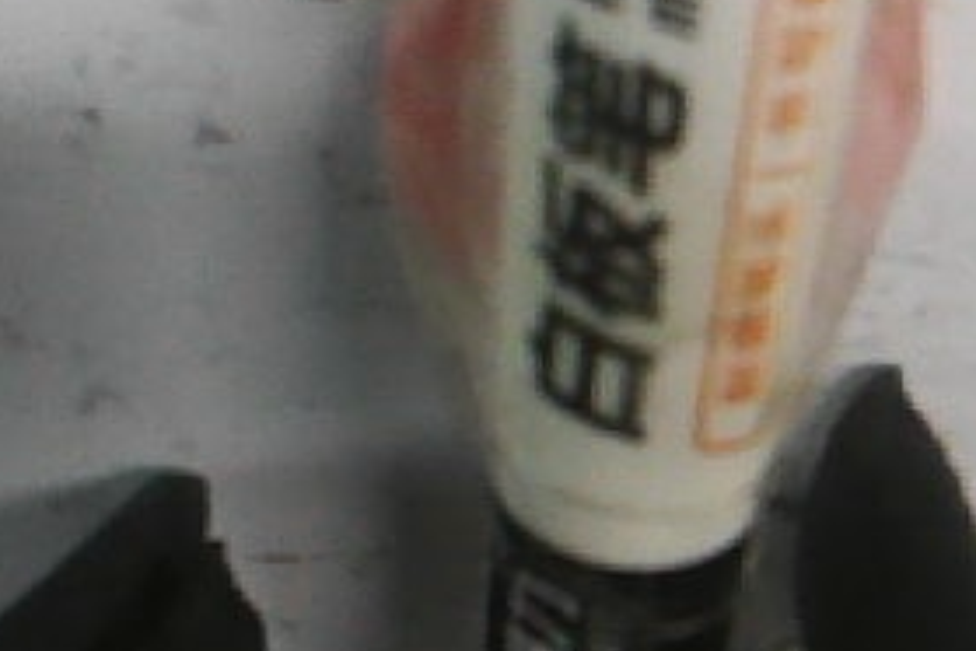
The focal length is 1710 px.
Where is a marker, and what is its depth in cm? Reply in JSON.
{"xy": [655, 36], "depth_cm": 7.7}
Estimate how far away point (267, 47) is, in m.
0.102
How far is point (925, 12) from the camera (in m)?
0.099
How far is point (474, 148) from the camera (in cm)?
8.6
